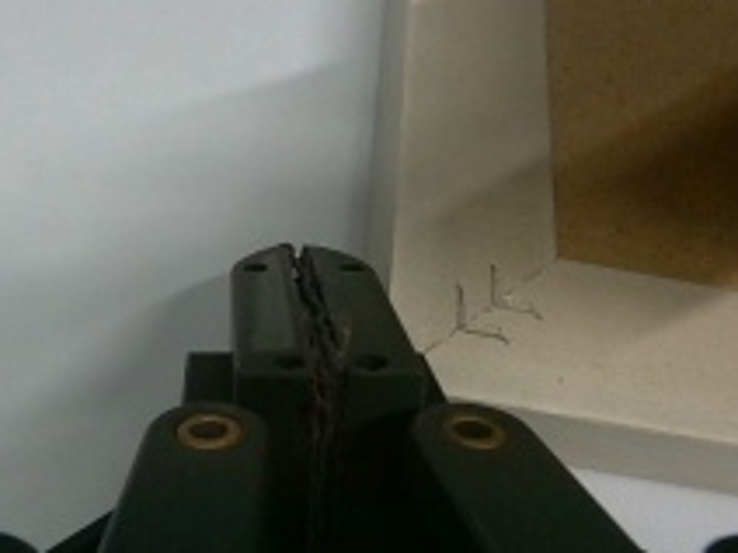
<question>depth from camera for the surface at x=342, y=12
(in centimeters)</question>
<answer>15.2 centimetres</answer>
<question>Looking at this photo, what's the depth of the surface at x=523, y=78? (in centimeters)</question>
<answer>14.5 centimetres</answer>
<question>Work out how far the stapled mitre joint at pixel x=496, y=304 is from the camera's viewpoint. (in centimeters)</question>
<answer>10.8 centimetres</answer>
